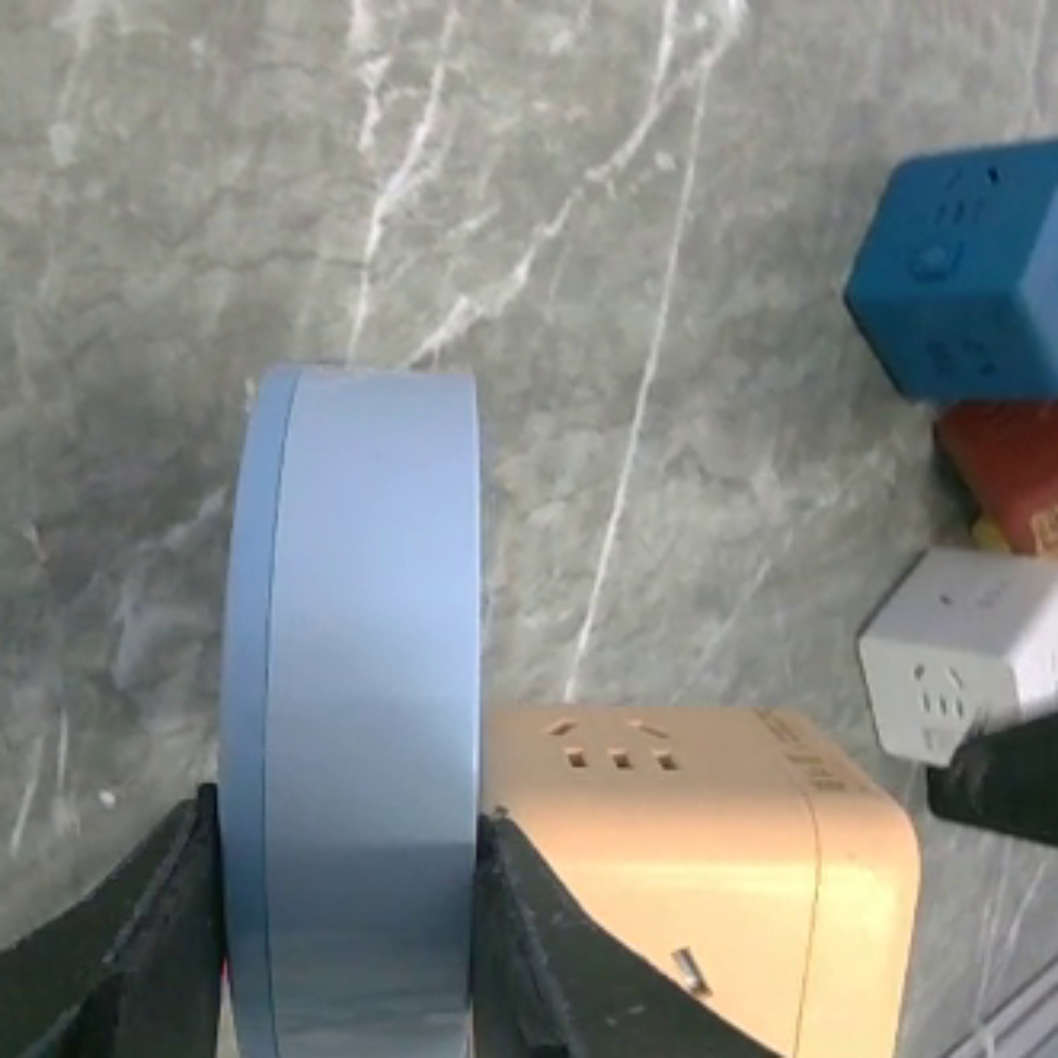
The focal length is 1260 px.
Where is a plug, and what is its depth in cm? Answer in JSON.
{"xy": [982, 634], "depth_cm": 43.5}
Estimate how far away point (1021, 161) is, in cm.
39.2
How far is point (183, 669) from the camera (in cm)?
27.0
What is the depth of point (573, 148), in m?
0.321
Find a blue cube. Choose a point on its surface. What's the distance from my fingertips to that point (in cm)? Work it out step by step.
Where the fingertips would meet: at (358, 838), depth ≈ 14.9 cm
Blue cube: at (982, 266), depth ≈ 38.5 cm
Forward = object depth − fingertip depth = 38.5 − 14.9 = 23.6 cm
Right of the fingertips ≈ 18.4 cm
Down from the fingertips ≈ -14.9 cm
Distance = √(forward² + right² + down²) = √(23.6² + 18.4² + (-14.9)²) = 33.4 cm
